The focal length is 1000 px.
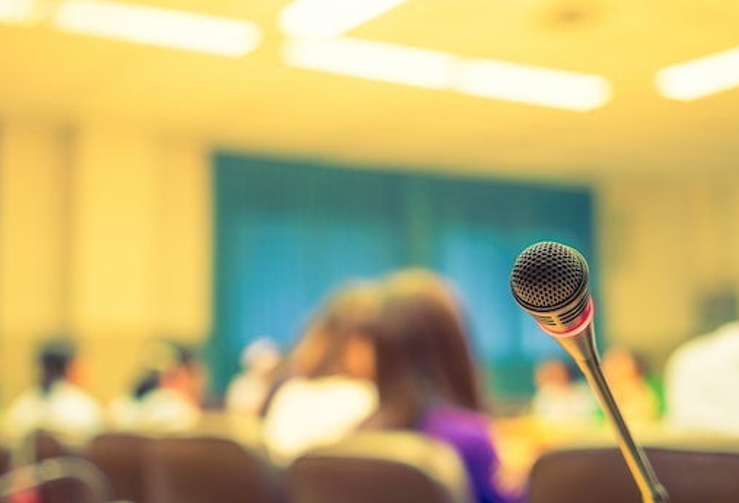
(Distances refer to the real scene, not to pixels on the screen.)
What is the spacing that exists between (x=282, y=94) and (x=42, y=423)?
2.86 m

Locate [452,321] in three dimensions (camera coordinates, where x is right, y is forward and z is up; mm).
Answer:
(186, 2224, -156)

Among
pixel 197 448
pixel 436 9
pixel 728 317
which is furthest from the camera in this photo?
pixel 728 317

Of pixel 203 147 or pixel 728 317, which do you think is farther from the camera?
pixel 728 317

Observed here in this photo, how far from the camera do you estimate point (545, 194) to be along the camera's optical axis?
945 centimetres

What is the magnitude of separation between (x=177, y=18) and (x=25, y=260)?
10.0 ft

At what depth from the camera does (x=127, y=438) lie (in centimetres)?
269

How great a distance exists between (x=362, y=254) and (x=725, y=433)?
751 cm

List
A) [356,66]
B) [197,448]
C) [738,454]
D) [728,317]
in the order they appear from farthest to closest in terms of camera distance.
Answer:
[728,317] → [356,66] → [197,448] → [738,454]

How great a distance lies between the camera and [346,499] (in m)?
1.69

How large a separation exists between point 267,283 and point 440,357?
5.91 metres

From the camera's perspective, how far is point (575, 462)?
1149 millimetres

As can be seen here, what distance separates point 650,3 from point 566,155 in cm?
493

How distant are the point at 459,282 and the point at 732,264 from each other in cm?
264

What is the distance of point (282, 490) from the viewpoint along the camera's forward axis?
206 cm

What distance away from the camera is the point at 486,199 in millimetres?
9189

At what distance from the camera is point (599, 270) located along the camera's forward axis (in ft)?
31.9

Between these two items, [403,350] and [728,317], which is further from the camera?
[728,317]

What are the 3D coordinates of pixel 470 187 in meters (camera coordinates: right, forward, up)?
(0.92, 9.07, 0.59)

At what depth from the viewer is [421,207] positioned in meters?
8.87

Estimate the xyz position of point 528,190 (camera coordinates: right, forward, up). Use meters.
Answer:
(1.50, 9.33, 0.58)

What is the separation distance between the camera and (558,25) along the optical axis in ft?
8.98

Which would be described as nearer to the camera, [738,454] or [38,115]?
[738,454]
